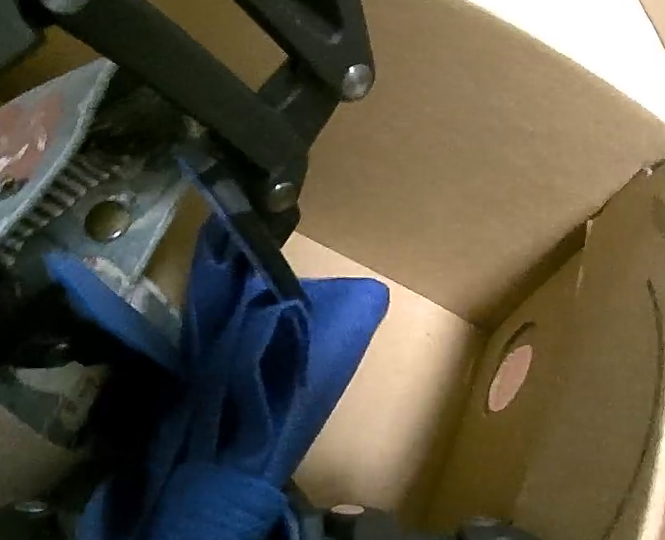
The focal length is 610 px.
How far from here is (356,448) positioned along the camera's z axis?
207 mm

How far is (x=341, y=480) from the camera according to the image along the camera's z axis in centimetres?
20.0

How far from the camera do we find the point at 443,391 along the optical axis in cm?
22.5

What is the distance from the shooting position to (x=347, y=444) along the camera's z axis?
207mm

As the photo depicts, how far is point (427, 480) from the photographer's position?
209mm

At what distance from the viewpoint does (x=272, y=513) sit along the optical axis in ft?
0.331

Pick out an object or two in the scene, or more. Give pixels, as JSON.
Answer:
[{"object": "blue shopping bag", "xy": [246, 381]}, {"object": "open cardboard box", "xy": [495, 75]}]

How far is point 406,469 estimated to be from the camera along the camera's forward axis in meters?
0.208
